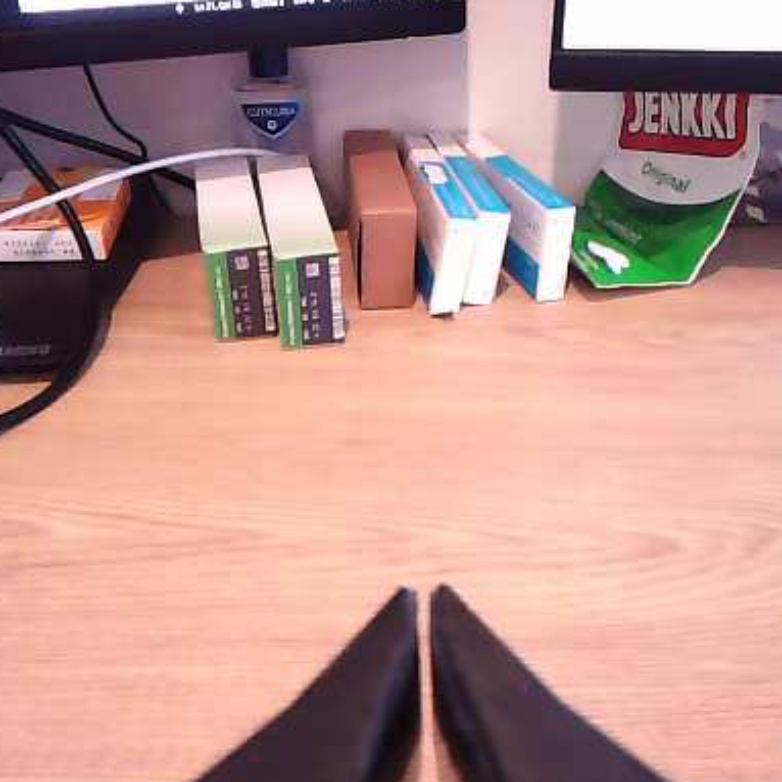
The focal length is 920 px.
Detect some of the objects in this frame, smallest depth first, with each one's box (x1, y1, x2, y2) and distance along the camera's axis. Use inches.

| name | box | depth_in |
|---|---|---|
| green and white box | [194, 159, 278, 341] | 17.6 |
| green and white box | [257, 155, 347, 347] | 18.0 |
| blue and white box | [400, 137, 478, 316] | 18.6 |
| brown box | [343, 131, 417, 308] | 18.8 |
| blue and white box | [459, 133, 576, 302] | 19.2 |
| blue and white box | [429, 133, 510, 306] | 19.6 |
| green candy bag | [572, 92, 762, 288] | 21.5 |

